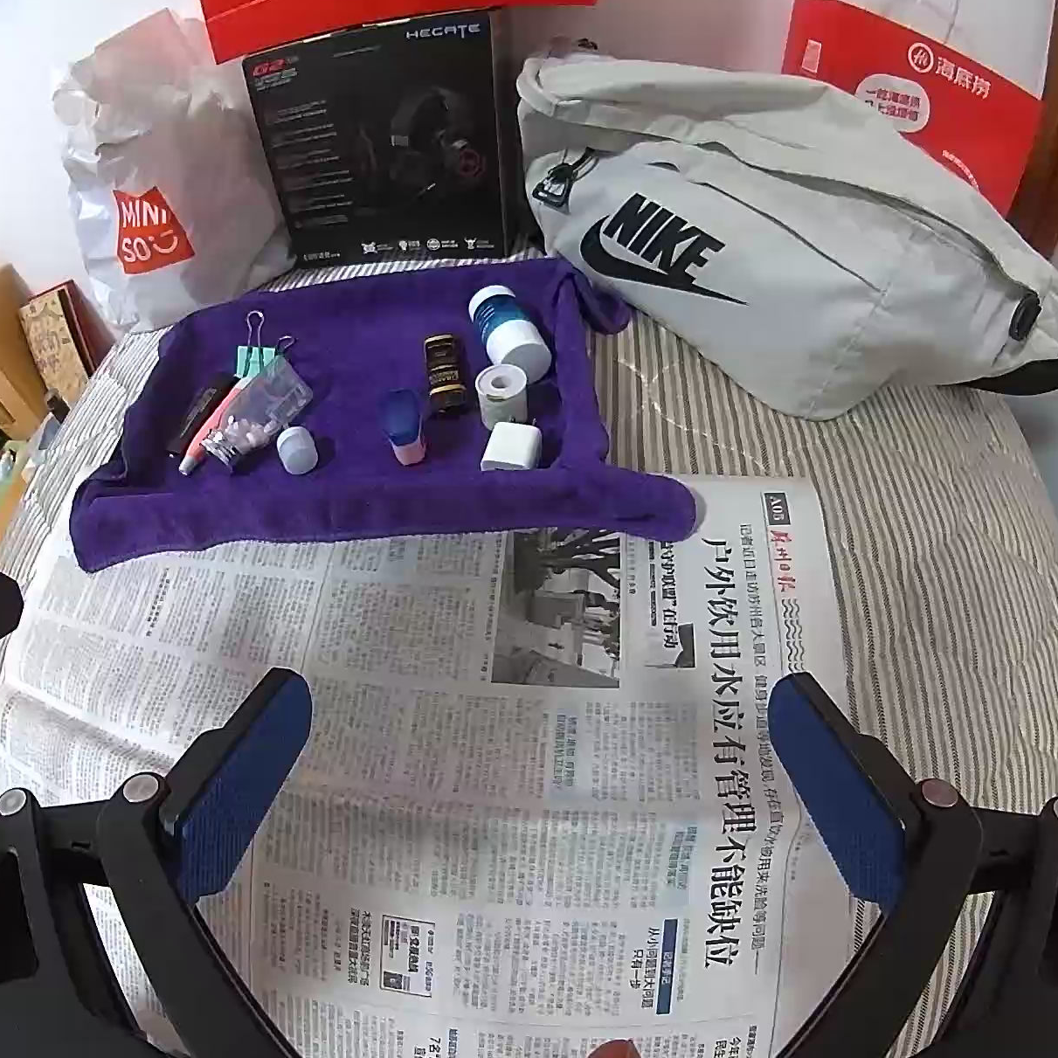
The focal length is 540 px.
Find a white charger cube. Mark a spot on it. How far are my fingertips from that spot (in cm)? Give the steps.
Where the fingertips would meet: pixel (545, 668), depth ≈ 12.9 cm
White charger cube: pixel (513, 448), depth ≈ 28.0 cm
Forward = object depth - fingertip depth = 28.0 - 12.9 = 15.1 cm
Right of the fingertips ≈ -1.6 cm
Down from the fingertips ≈ -7.4 cm
Straight-line distance = √(forward² + right² + down²) = √(15.1² + (-1.6)² + (-7.4)²) = 16.9 cm
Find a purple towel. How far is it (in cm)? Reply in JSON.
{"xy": [356, 512], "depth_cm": 27.0}
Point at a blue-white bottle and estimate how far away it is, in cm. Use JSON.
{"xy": [508, 330], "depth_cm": 32.0}
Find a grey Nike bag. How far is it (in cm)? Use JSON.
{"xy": [775, 259], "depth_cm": 26.1}
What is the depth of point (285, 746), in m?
0.093
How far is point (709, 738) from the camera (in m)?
0.221
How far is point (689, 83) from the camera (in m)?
0.250
